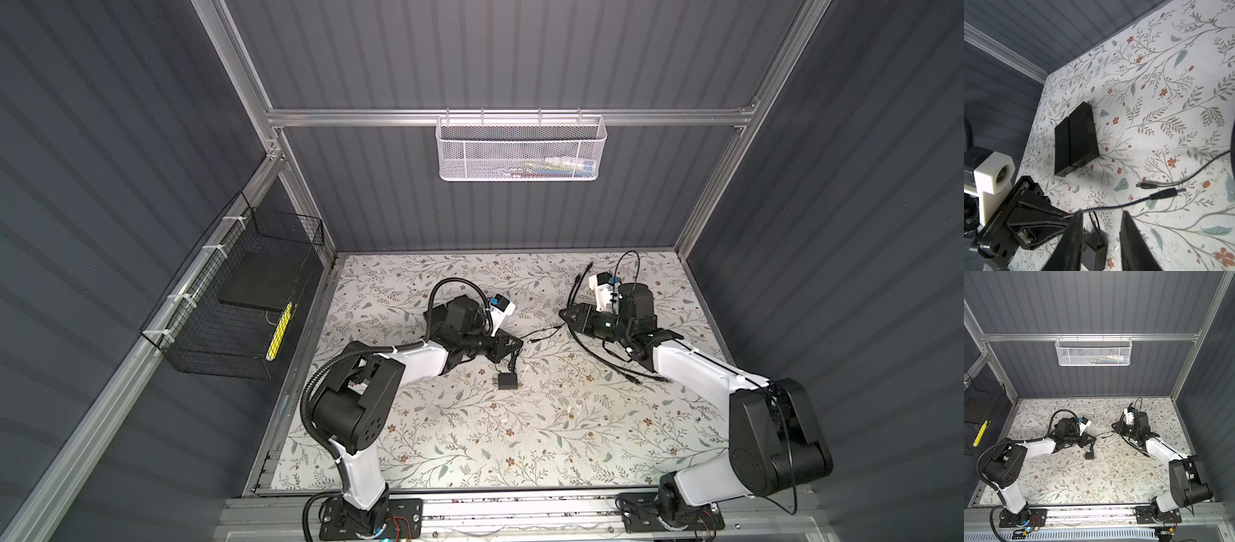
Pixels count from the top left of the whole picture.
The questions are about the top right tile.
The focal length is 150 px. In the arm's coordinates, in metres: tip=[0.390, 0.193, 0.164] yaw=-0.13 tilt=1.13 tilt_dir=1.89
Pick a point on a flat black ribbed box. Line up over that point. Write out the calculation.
Flat black ribbed box: at (1078, 138)
Spot straight below the gripper: (1181, 217)
Error right in the image ≈ -0.189 m
Error up in the image ≈ 0.157 m
Image right, in the arm's axes = (cos(yaw), sin(yaw)) = (cos(-0.13), sin(-0.13)) = (0.992, -0.130)
Image up, in the arm's axes = (-sin(yaw), cos(yaw)) = (0.130, 0.992)
Move = error right × image right + error up × image up = -0.189 × (0.992, -0.130) + 0.157 × (0.130, 0.992) = (-0.167, 0.180) m
New position = tip + move = (0.390, 0.193) + (-0.167, 0.180) = (0.223, 0.373) m
Distance to move = √((-0.167)² + 0.180²) = 0.246 m
Lined up to begin with (within 0.02 m)? 0.246 ≥ 0.02, so no
